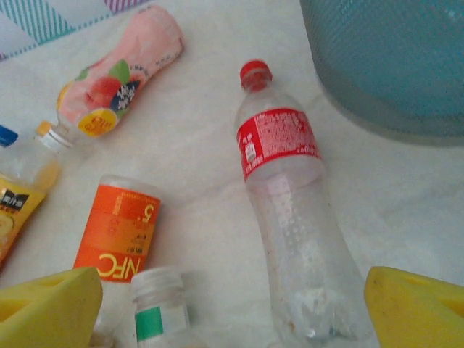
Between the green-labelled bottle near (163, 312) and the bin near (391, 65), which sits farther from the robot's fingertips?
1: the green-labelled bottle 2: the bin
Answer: 2: the bin
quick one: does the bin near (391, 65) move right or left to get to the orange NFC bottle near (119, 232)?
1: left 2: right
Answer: 1: left
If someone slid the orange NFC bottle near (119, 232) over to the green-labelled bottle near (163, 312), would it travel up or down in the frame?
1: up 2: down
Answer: 2: down
